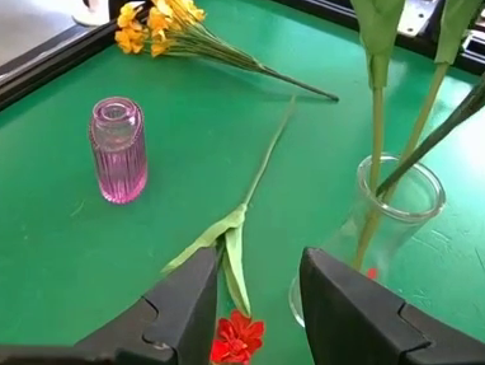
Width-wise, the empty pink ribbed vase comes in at 1.7 in.
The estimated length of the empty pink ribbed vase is 3.7 in.
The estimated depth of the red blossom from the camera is 11.0 in.
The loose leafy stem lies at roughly 15.2 in from the camera.
